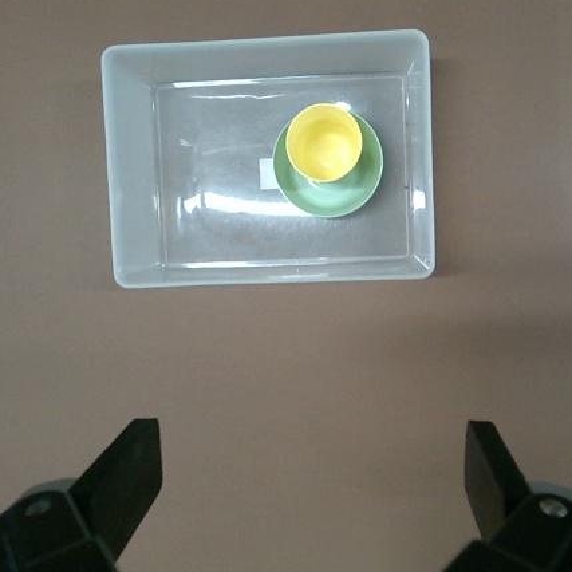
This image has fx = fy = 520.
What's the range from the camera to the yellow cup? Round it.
50 cm

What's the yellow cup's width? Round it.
7 cm

